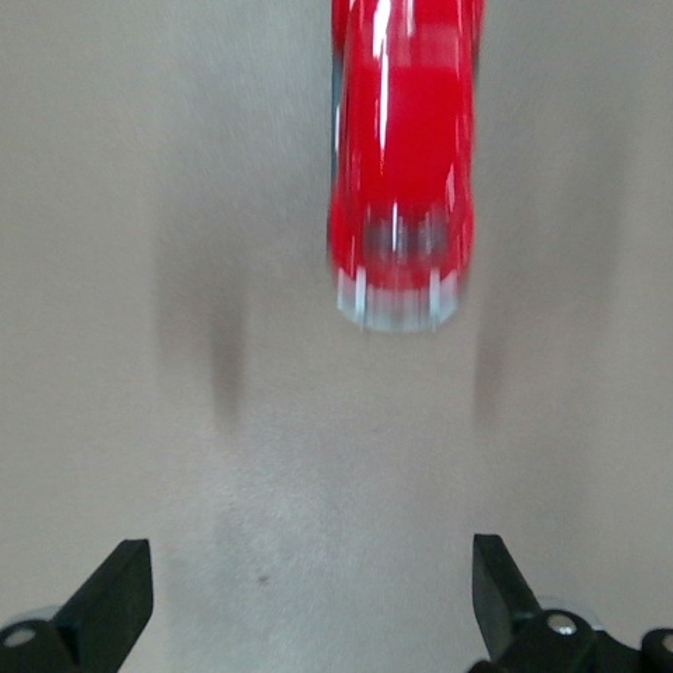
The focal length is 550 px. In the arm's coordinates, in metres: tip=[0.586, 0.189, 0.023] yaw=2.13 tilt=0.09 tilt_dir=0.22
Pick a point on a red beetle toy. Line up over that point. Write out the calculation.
Red beetle toy: pixel (405, 55)
Where the gripper would land: (324, 490)
Gap right in the picture: about 0.027 m
Gap up in the picture: about 0.139 m
Picture right, in the arm's axes = (cos(yaw), sin(yaw)) = (cos(2.13), sin(2.13)) = (-0.531, 0.848)
Picture up, in the arm's axes = (-sin(yaw), cos(yaw)) = (-0.848, -0.531)
Move = gap right * picture right + gap up * picture up = 0.027 * (-0.531, 0.848) + 0.139 * (-0.848, -0.531) = (-0.132, -0.051) m
Target = tip + move = (0.586, 0.189) + (-0.132, -0.051) = (0.454, 0.138) m
Distance to move = sqrt((-0.132)^2 + (-0.051)^2) = 0.142 m
Lined up to begin with (within 0.02 m)? 0.142 >= 0.02, so no
